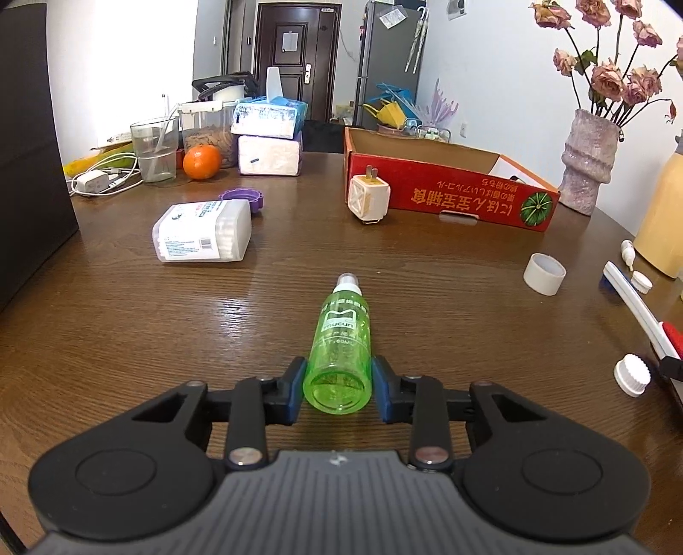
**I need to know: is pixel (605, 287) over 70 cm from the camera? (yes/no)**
No

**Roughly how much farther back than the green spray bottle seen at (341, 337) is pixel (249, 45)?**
320.3 cm

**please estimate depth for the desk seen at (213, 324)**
21.8 cm

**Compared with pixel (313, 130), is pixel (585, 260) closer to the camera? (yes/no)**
Yes

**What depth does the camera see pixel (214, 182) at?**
45.4 cm

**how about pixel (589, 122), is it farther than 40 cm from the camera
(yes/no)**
Yes

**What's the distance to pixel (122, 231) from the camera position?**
31.7 cm

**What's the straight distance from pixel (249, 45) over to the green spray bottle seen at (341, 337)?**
477.1 cm

